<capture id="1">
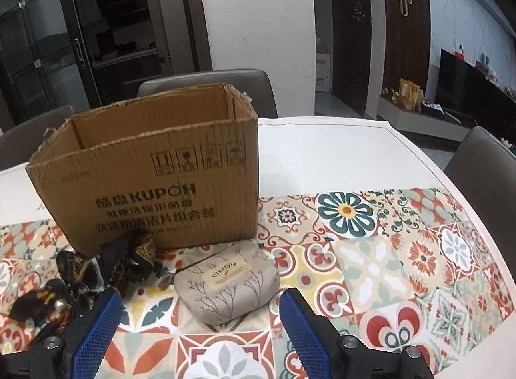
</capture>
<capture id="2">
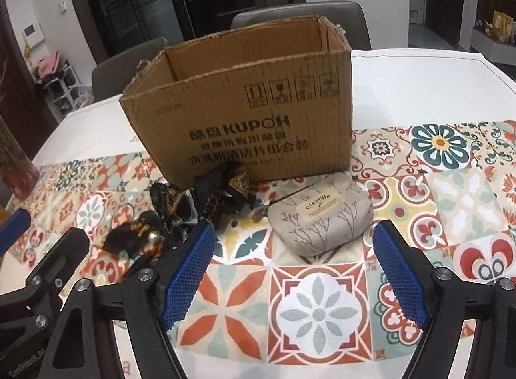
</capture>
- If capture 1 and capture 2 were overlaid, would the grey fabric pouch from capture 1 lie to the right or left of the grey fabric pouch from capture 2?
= left
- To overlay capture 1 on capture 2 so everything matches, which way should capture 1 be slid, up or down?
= up
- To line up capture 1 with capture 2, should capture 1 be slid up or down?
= up
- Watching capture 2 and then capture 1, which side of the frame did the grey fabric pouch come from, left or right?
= right
